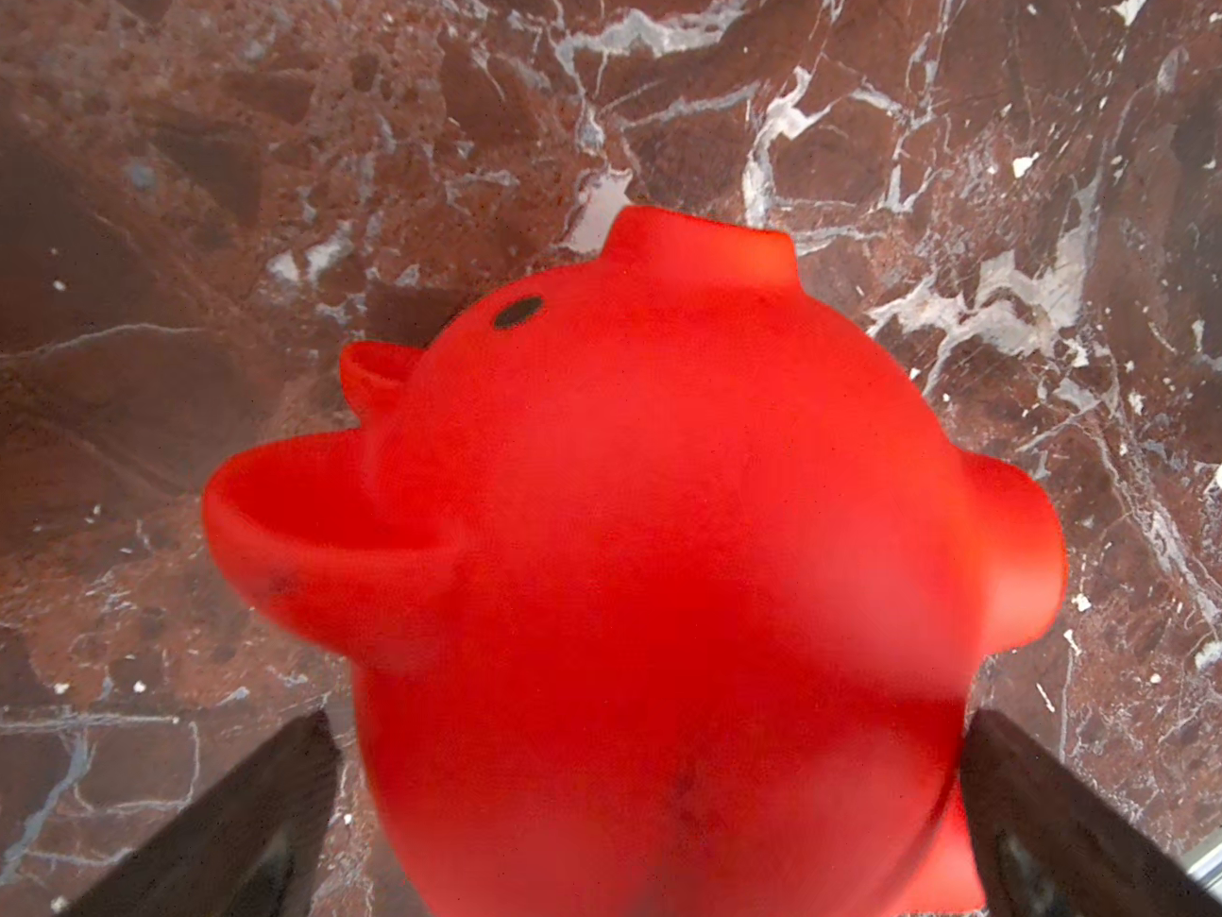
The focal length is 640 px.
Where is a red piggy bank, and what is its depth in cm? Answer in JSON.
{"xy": [650, 552], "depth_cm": 7.3}
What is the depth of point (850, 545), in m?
0.076
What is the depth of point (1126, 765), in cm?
24.6
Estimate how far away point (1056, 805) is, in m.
0.074
